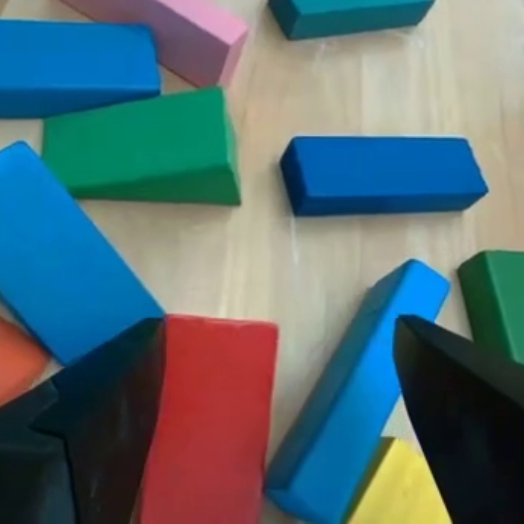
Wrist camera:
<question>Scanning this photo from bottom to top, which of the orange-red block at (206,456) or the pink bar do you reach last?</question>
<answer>the pink bar</answer>
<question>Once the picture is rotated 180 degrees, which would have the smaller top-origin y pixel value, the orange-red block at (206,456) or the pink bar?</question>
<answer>the orange-red block</answer>
